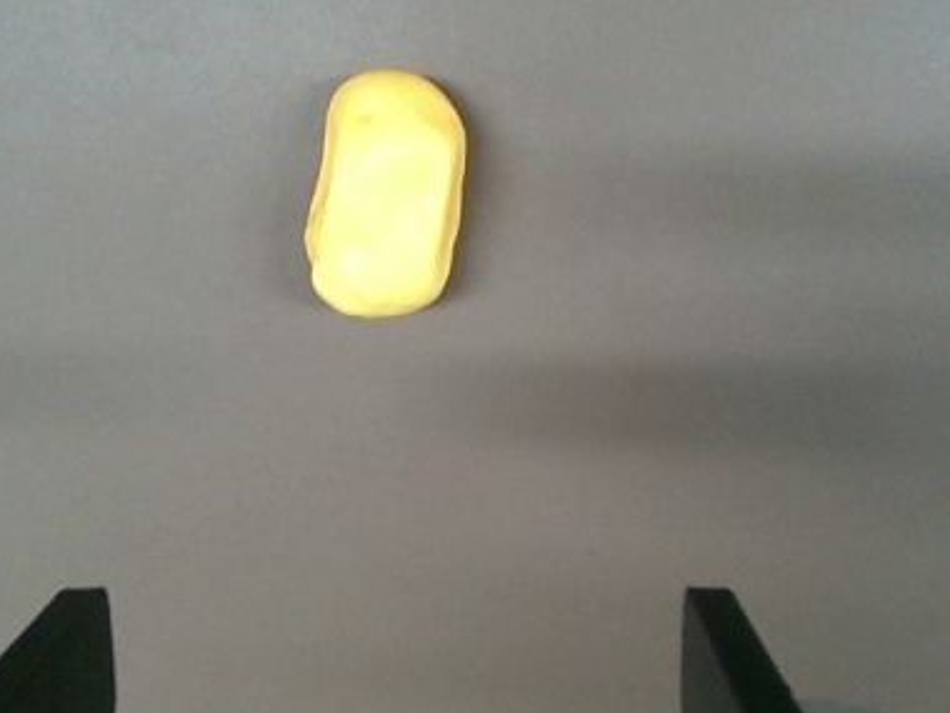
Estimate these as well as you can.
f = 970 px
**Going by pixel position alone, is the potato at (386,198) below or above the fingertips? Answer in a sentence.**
The potato at (386,198) appears above the fingertips in the picture.

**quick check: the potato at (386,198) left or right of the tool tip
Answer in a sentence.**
With respect to the fingers, the potato at (386,198) is located on the left.

